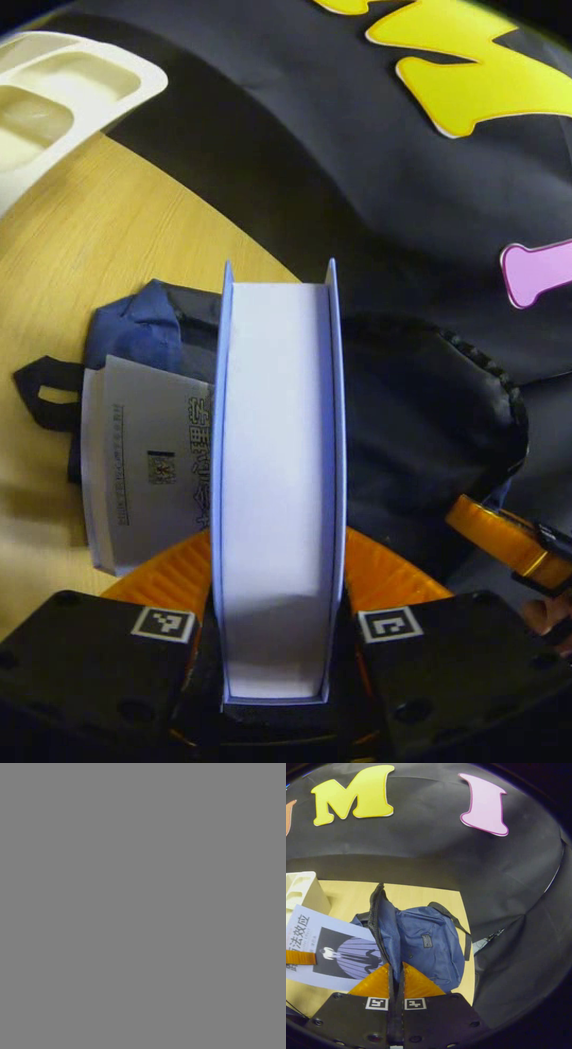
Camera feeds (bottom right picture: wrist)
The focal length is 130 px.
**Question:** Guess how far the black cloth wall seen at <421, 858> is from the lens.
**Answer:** The black cloth wall seen at <421, 858> is at a depth of 46.7 cm.

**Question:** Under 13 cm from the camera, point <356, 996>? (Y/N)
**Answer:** Y

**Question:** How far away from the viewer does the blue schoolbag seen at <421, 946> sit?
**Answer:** The camera sees the blue schoolbag seen at <421, 946> at a depth of 38.3 cm.

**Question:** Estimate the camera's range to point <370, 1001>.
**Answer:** The range from the camera to point <370, 1001> is 5.3 cm.

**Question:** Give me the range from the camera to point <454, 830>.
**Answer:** Point <454, 830> has a depth from the camera of 36.6 cm.

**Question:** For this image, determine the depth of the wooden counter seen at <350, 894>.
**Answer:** The distance from the camera to the wooden counter seen at <350, 894> is 51.5 cm.

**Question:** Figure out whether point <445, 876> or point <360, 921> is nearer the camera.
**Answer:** For point <360, 921> versus point <445, 876>, closer to the camera is point <360, 921>.

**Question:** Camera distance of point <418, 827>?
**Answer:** The scene depth at point <418, 827> is 36.4 cm.

